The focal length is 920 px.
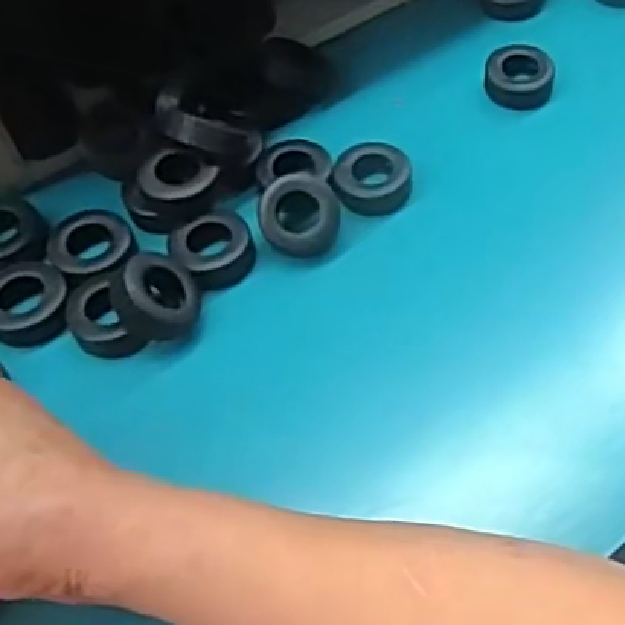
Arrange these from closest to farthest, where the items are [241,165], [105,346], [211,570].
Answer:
1. [211,570]
2. [105,346]
3. [241,165]

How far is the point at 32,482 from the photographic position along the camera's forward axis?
12.39 inches

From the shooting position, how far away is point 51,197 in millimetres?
477

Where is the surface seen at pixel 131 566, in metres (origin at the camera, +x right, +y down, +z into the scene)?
(-0.056, 0.081, 0.312)

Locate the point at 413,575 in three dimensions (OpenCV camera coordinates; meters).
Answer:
(0.032, 0.082, 0.290)

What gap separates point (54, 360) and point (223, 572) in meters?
0.156

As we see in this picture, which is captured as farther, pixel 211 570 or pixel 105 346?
pixel 105 346

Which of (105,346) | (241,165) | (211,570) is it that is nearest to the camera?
(211,570)

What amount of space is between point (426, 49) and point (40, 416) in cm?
30.0

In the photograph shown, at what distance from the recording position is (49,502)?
1.025 ft

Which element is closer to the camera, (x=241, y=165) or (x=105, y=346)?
(x=105, y=346)

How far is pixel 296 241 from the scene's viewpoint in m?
0.437

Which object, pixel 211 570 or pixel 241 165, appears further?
pixel 241 165

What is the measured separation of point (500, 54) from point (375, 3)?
0.089 meters

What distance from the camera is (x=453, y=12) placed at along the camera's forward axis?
529 millimetres

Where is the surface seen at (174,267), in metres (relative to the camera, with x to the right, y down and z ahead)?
(-0.060, -0.020, 0.427)

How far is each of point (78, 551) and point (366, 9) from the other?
35.2cm

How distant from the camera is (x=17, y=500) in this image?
12.32 inches

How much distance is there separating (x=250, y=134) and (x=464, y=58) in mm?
130

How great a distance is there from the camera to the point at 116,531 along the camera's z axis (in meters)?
0.313

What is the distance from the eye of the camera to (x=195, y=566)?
30.9cm

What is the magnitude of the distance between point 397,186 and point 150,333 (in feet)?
0.449

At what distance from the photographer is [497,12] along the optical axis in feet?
1.725
